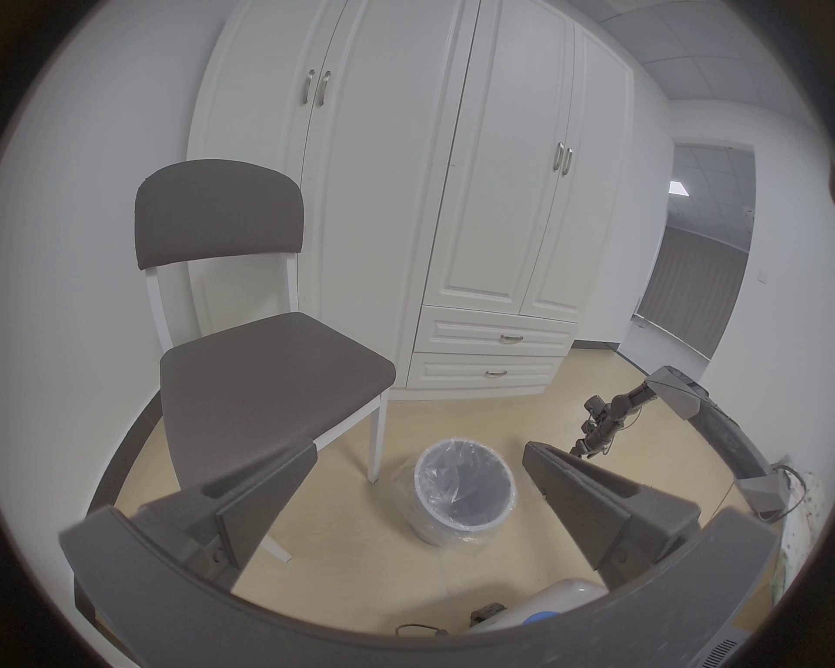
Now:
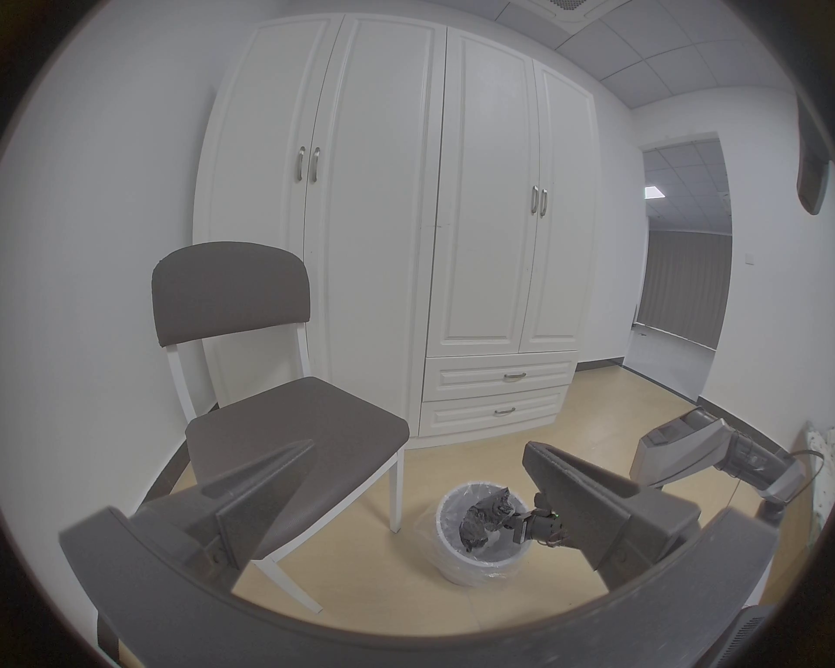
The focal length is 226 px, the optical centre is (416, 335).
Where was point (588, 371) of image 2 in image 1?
[583, 350]
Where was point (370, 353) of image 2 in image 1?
[363, 293]
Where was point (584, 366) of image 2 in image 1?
[580, 344]
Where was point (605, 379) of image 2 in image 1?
[597, 360]
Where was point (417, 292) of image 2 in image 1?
[420, 233]
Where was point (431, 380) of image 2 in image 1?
[425, 330]
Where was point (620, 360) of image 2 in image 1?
[615, 346]
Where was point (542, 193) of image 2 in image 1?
[567, 152]
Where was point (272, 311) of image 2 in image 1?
[261, 236]
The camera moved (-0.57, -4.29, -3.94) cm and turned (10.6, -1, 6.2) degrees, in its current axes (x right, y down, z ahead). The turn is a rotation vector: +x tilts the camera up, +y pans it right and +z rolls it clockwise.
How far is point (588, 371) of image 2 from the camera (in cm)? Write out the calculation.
Match in image 1: (583, 350)
Lens distortion: too large to triangulate
Estimated depth: about 183.5 cm
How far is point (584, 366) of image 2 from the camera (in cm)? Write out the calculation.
Match in image 1: (580, 344)
Lens distortion: too large to triangulate
Estimated depth: about 182.8 cm
